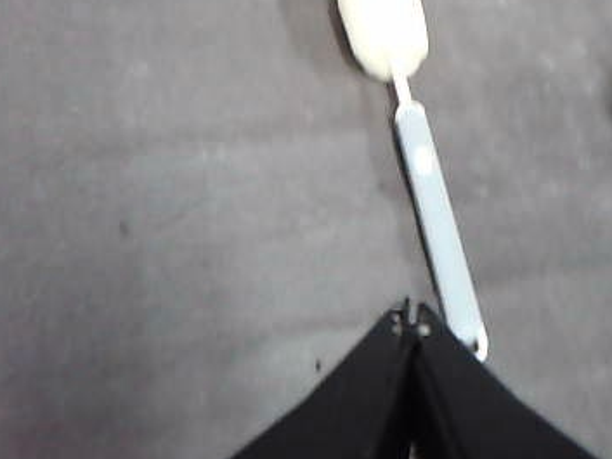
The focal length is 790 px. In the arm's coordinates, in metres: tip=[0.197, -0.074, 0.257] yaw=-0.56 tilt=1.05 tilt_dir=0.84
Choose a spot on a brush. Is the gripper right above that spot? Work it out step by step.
Brush: at (420, 179)
Where the gripper would land: below the image
Gap right in the image: about 0.077 m
Gap up in the image: about 0.227 m
Image right, in the arm's axes = (cos(yaw), sin(yaw)) = (cos(-0.56), sin(-0.56)) = (0.847, -0.531)
Image up, in the arm's axes = (-sin(yaw), cos(yaw)) = (0.531, 0.847)
Move = gap right * image right + gap up * image up = 0.077 * (0.847, -0.531) + 0.227 * (0.531, 0.847) = (0.186, 0.151) m
Target = tip + move = (0.197, -0.074) + (0.186, 0.151) = (0.383, 0.077) m
Length of the move = sqrt(0.186^2 + 0.151^2) = 0.240 m
Lined up (within 0.02 m)? 0.240 >= 0.02, so no
